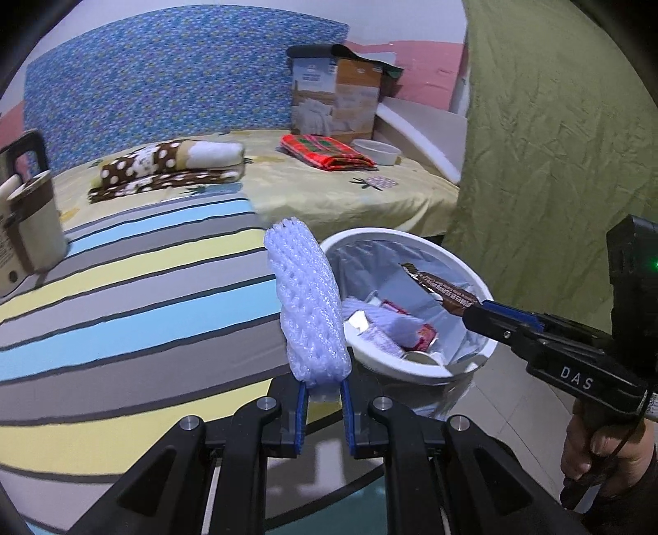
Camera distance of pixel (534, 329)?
Maybe 0.109 meters.

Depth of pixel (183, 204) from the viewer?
Estimated at 0.353 meters.

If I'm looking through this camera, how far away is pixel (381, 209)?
Pixel (381, 209) sits about 0.687 meters away.

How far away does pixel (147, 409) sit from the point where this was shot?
Its depth is about 0.135 meters.

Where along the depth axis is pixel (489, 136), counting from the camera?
Roughly 0.682 meters.

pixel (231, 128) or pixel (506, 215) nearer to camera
pixel (506, 215)

